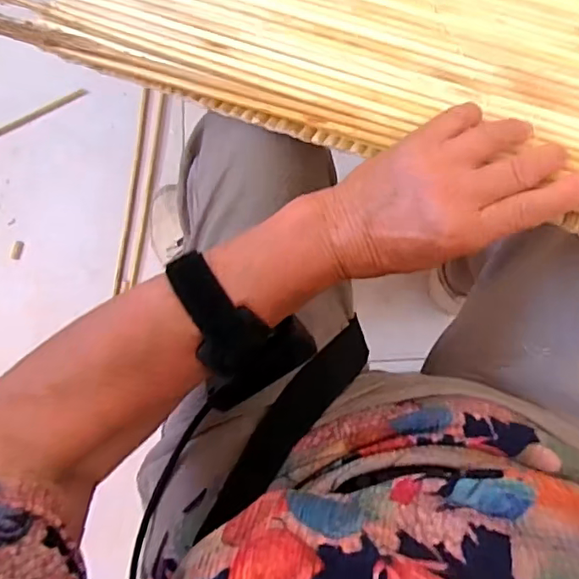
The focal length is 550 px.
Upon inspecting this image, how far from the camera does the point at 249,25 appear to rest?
381 millimetres

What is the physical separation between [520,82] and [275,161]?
0.172m

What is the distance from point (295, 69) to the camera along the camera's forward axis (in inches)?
14.16

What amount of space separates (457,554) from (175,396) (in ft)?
0.520

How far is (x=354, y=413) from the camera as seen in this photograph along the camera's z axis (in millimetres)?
369

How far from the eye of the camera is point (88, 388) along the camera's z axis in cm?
28.4

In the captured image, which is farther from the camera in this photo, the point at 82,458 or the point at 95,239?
the point at 95,239

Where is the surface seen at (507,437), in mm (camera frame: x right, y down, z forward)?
(130, 85, 335)

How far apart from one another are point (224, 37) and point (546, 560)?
0.354 m

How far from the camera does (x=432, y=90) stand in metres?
0.340

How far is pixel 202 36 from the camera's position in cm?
37.9

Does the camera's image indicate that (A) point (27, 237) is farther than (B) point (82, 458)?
Yes

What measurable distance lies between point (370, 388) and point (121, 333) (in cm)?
17.5

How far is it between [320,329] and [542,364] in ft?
0.530

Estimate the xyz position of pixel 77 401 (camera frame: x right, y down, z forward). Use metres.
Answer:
(-0.098, 0.050, 0.280)

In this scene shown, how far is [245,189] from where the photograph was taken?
380 millimetres

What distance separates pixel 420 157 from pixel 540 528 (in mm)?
179

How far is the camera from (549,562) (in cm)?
21.5

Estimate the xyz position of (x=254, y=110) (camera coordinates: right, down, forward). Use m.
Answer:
(-0.022, -0.118, 0.352)

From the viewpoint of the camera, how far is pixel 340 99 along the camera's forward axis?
0.343m
